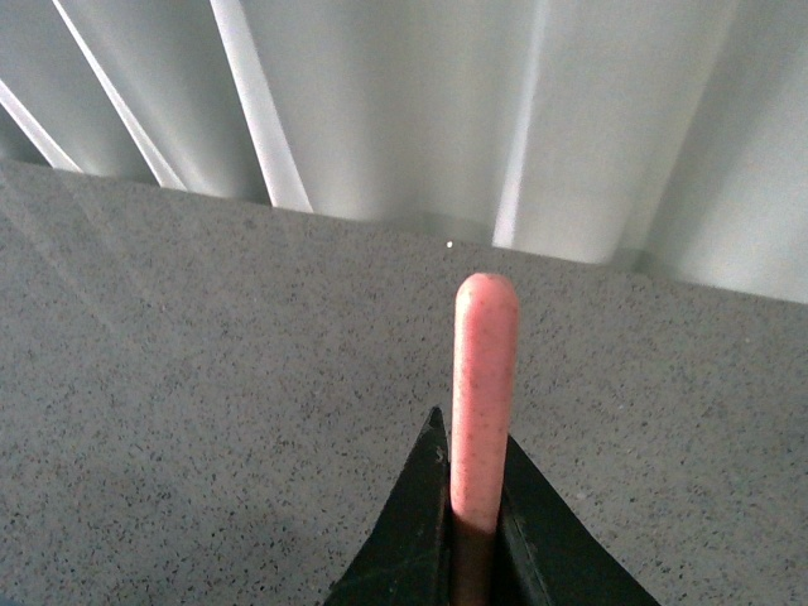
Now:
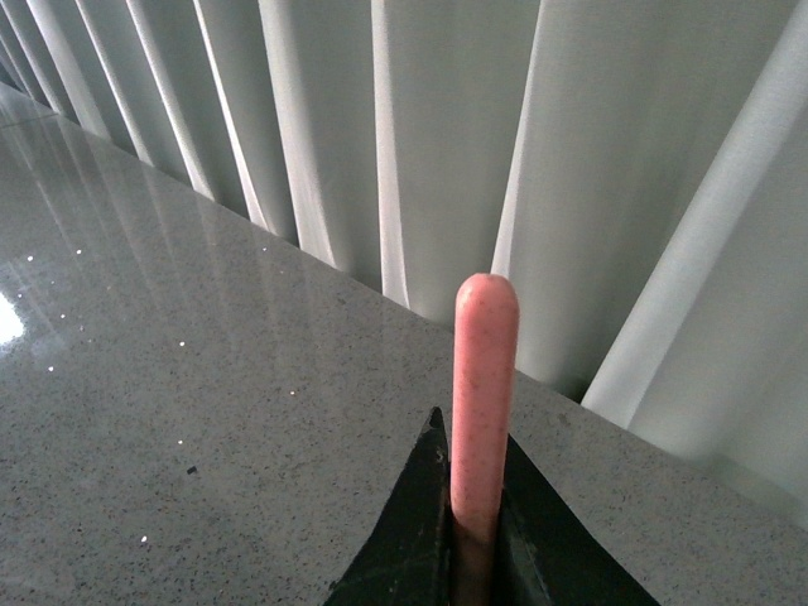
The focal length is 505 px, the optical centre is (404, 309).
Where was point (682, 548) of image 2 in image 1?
[355, 298]
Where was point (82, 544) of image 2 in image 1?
out of view
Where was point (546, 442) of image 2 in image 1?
[226, 251]
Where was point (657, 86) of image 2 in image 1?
out of view
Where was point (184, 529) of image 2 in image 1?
out of view
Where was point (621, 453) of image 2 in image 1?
[302, 236]
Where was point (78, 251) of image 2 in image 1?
out of view
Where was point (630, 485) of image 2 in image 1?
[309, 261]
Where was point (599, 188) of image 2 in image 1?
out of view
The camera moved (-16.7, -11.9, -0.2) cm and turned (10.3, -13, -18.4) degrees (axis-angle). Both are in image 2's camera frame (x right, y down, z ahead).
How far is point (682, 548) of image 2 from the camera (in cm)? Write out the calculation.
Same point in image 1: (355, 298)
Lens distortion: small
With the camera's turn undone = (355, 298) rotated by (-10.3, 13, 18.4) degrees = (460, 392)
Disparity in x = 460 - 682 = -222 px
Pixels from centre = 460 - 404 = 56 px
Depth = (focal length * move right - pixels from centre * move ahead) / disparity = (505 * (-16.7) - 56 * (-0.2)) / (-222) = (-8433.5 - (-11.2)) / (-222) = -8422.3 / (-222) = 37.9 cm
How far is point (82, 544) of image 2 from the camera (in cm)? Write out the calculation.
Same point in image 1: out of view, so can't triangulate
Depth by eye: about 38.0 cm
